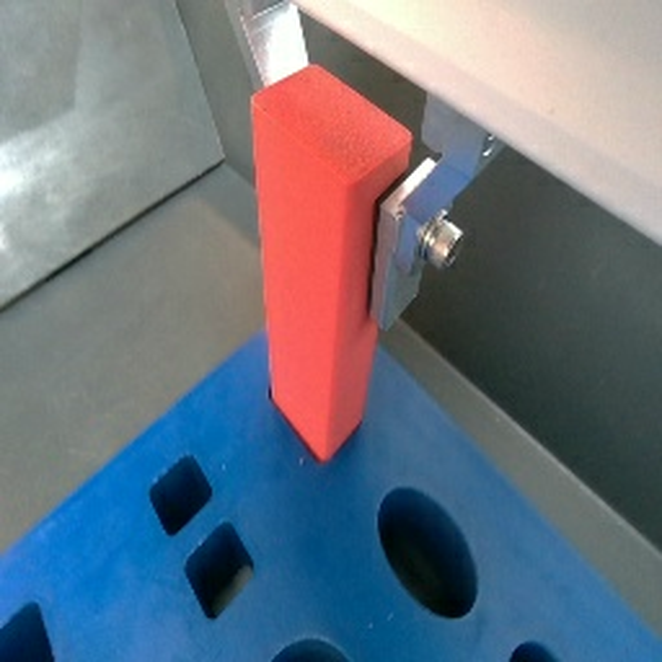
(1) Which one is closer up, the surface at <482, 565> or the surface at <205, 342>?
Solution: surface at <482, 565>
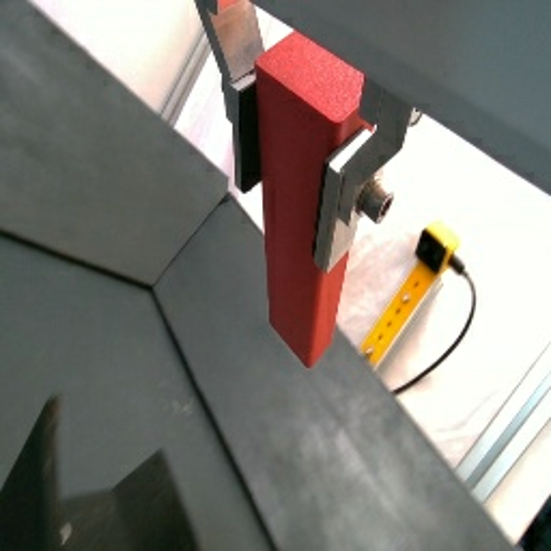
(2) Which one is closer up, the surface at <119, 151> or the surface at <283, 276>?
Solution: surface at <283, 276>
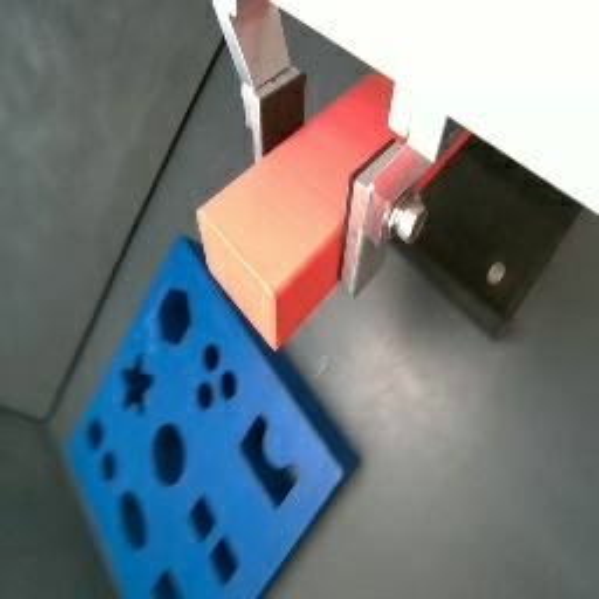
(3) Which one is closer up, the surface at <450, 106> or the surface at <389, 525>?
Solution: surface at <450, 106>
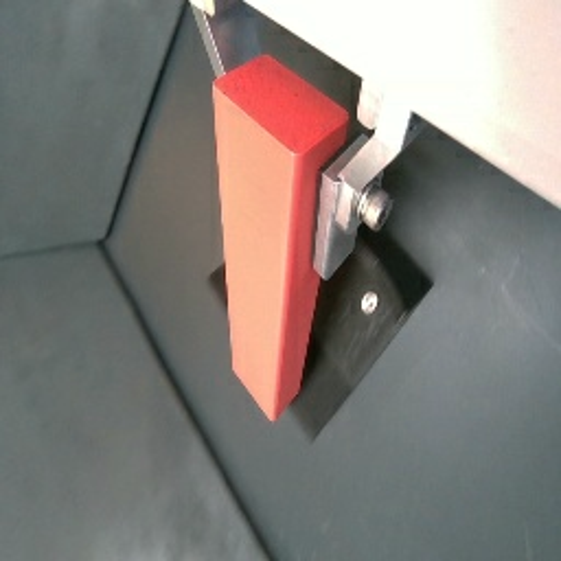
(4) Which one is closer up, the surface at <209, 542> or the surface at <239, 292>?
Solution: surface at <239, 292>
